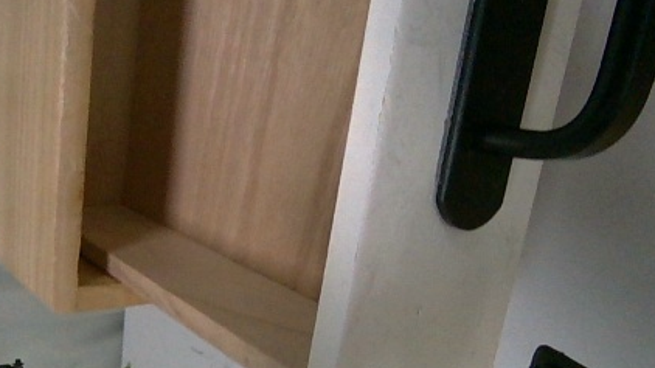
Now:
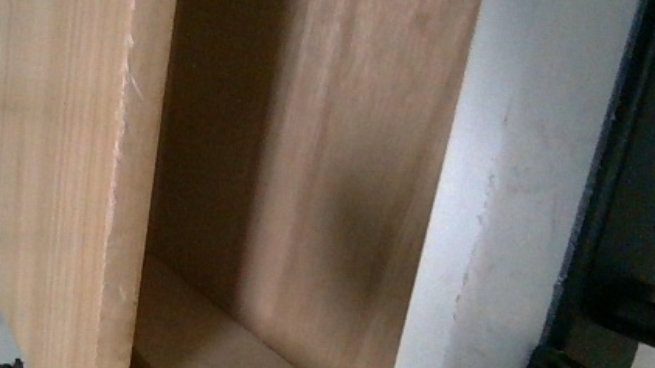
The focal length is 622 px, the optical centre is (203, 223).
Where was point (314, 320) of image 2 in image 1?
[222, 203]
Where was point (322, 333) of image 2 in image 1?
[228, 210]
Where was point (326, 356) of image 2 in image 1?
[232, 227]
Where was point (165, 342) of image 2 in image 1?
[111, 234]
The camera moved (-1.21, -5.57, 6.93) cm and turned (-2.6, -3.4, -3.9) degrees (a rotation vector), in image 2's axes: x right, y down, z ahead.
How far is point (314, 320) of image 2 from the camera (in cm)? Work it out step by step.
In image 1: (222, 203)
Lens distortion: small
With the camera's turn undone = (222, 203) rotated by (2.6, 3.4, 3.9) degrees = (261, 177)
Parallax in y = 177 − 320 = -143 px
Pixels from centre = 177 − 223 = -46 px
Depth = (focal length × move down − pixels from centre × move ahead) / parallax = (622 × (-5.57) − (-46) × 6.93) / (-143) = (-3464.54 − (-318.78)) / (-143) = -3145.76 / (-143) = 22.0 cm
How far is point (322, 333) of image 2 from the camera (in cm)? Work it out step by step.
In image 1: (228, 210)
Lens distortion: small
With the camera's turn undone = (228, 210) rotated by (2.6, 3.4, 3.9) degrees = (267, 185)
Parallax in y = 185 − 333 = -148 px
Pixels from centre = 185 − 223 = -38 px
Depth = (focal length × move down − pixels from centre × move ahead) / parallax = (622 × (-5.57) − (-38) × 6.93) / (-148) = (-3464.54 − (-263.34)) / (-148) = -3201.2 / (-148) = 21.6 cm
